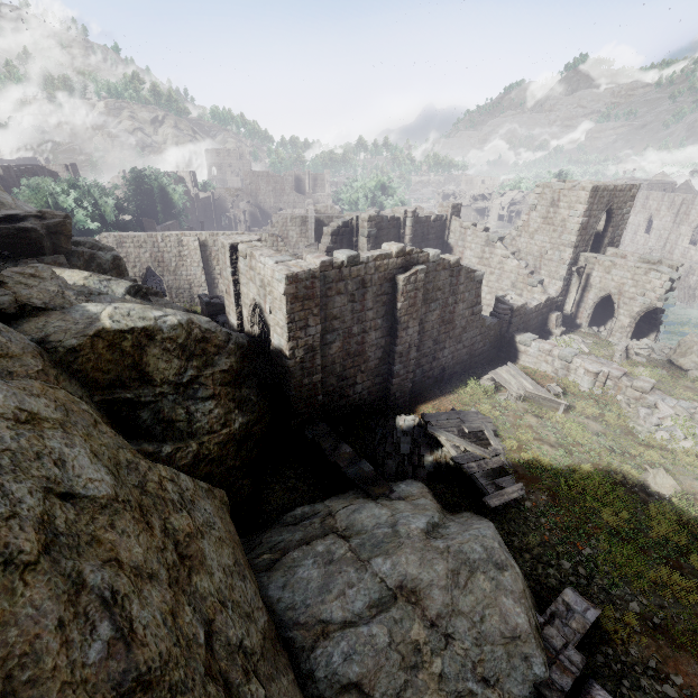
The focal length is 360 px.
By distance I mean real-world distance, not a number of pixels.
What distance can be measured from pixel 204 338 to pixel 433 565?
8274 millimetres

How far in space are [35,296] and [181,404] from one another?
437cm

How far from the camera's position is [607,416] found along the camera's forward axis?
16.1 m

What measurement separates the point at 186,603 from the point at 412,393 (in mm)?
14230

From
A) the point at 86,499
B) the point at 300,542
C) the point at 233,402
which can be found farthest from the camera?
the point at 233,402

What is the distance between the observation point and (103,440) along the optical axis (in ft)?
19.6

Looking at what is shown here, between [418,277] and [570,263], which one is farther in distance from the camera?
[570,263]

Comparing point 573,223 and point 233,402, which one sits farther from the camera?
point 573,223

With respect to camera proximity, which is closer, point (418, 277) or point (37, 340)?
point (37, 340)

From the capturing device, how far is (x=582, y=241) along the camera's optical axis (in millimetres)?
26315

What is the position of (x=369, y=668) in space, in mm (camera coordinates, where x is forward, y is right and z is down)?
(6937, 401, 6140)

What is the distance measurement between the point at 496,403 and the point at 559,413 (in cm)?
265

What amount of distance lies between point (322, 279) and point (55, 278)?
24.4 feet

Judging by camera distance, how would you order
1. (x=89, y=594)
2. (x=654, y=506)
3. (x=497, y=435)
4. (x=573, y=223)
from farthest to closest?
(x=573, y=223) > (x=497, y=435) > (x=654, y=506) > (x=89, y=594)

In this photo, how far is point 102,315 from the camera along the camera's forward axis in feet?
28.4

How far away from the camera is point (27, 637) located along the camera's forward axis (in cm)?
318

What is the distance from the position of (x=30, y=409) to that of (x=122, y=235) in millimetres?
30476

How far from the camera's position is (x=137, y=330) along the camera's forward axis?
8.57 metres

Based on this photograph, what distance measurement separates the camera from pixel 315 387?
13.6 m

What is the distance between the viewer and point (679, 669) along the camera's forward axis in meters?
7.88

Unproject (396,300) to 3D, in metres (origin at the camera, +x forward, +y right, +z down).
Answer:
(14.54, 1.93, -1.98)

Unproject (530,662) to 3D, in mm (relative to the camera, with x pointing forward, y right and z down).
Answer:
(7154, 3584, 6195)

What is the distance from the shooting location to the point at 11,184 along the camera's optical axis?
40242mm
